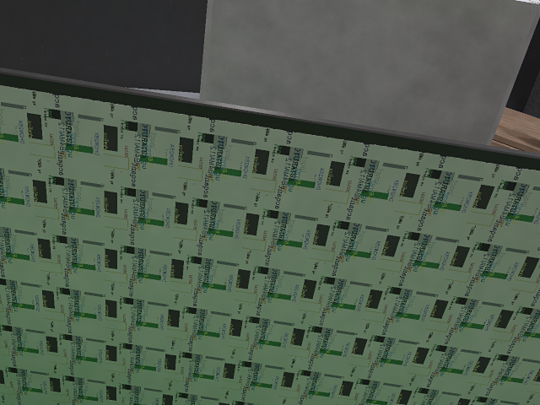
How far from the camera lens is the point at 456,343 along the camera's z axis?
0.45m

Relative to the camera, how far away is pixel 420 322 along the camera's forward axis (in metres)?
0.44

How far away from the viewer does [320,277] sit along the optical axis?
16.66 inches

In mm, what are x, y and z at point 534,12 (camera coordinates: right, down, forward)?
(245, -176, 527)

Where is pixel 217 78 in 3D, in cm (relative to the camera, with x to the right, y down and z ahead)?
(-5.4, -12.8, 58.3)

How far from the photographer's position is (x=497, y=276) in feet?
1.35

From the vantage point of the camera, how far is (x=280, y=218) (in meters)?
0.40

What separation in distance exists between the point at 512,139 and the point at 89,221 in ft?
4.84

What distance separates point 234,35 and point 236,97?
6.4 centimetres

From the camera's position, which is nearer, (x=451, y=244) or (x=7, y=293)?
(x=451, y=244)

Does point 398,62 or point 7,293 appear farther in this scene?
point 398,62

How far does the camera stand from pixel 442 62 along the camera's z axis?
21.95 inches

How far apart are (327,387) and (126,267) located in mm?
198

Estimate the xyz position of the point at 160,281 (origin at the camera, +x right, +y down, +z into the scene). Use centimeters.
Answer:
(-8.4, 6.0, 43.5)

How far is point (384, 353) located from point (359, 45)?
29.1 centimetres

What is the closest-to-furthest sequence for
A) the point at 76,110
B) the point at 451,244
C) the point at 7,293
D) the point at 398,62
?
the point at 76,110, the point at 451,244, the point at 7,293, the point at 398,62

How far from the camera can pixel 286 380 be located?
0.48 meters

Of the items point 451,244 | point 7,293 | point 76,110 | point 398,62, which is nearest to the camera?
point 76,110

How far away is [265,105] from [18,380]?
351 mm

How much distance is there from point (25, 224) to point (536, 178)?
14.02 inches

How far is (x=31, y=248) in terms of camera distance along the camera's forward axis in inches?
16.78

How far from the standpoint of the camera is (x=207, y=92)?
0.59 metres
